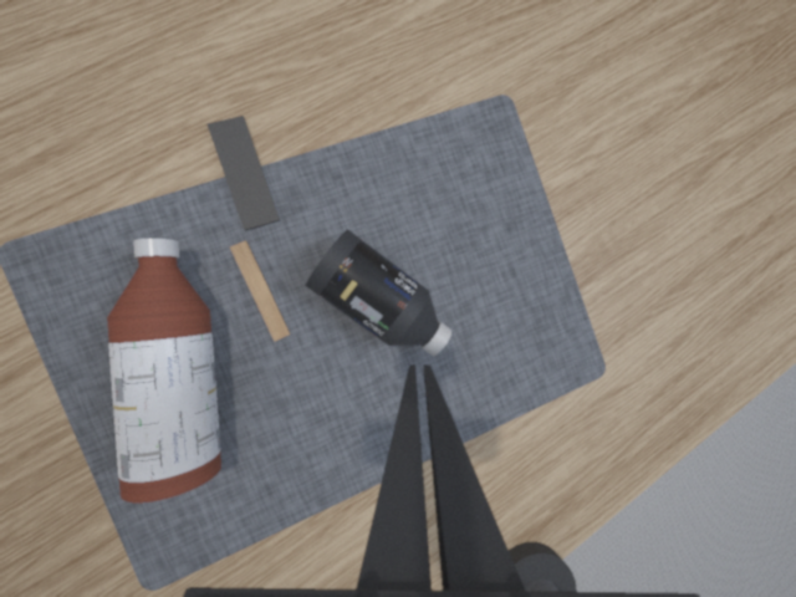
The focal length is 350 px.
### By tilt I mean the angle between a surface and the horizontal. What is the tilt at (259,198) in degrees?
0°.

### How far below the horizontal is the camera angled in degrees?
80°.

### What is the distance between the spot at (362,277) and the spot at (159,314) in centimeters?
15 cm.

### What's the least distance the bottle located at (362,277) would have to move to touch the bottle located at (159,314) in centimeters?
8 cm.

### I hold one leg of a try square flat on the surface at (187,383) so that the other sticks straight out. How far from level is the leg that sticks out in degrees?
44°.

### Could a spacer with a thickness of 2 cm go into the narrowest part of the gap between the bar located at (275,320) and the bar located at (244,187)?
No.

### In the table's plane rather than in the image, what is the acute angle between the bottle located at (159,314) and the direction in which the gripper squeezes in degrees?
85°.

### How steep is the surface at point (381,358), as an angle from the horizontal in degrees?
0°.

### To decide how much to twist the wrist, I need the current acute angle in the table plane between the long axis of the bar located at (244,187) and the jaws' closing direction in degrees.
71°.

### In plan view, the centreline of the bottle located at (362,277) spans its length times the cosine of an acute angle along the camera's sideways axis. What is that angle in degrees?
36°.

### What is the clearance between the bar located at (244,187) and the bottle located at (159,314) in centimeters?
5 cm.

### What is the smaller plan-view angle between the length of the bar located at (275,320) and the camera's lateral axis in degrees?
66°.

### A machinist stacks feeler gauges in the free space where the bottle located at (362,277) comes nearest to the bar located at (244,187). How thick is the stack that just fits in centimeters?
6 cm.

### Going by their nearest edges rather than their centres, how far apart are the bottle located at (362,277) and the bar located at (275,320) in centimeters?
4 cm.

